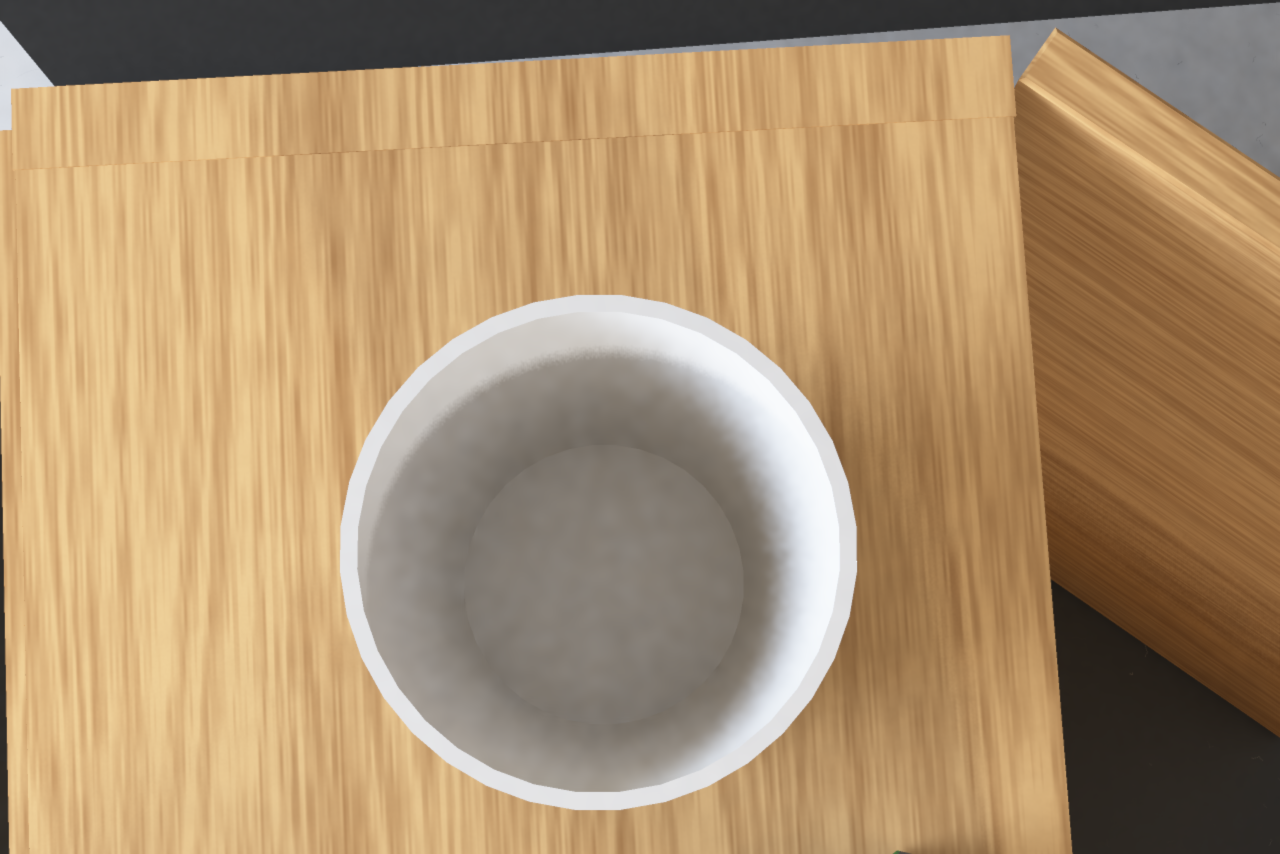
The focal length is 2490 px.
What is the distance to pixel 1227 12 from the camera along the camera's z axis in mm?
1749

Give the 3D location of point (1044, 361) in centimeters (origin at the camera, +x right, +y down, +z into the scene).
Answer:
(11.6, -1.9, 71.4)

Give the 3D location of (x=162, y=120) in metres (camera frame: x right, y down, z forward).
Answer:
(-0.100, -0.064, 0.520)

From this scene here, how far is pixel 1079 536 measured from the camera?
90.3 cm

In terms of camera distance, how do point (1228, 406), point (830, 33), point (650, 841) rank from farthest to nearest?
point (830, 33), point (1228, 406), point (650, 841)

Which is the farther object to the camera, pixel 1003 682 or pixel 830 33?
pixel 830 33

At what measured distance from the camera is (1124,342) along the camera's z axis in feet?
2.119

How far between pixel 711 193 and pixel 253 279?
9.7 centimetres

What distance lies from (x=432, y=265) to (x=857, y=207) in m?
0.089

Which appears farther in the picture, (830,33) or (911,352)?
(830,33)

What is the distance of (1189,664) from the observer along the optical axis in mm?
990

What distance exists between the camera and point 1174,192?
0.523m

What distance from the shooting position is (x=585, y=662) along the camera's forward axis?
500mm

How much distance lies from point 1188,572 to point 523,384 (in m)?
0.435

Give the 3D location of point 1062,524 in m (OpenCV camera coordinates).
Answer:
(0.153, 0.035, 0.903)

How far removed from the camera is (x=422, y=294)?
0.515 metres

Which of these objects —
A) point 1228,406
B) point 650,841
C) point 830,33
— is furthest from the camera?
point 830,33

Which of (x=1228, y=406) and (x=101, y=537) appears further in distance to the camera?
(x=1228, y=406)

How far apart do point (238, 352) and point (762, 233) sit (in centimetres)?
11.1

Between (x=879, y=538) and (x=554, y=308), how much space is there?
0.106 meters

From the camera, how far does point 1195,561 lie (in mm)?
820

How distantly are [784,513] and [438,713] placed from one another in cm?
7.6

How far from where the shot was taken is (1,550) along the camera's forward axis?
1.020m
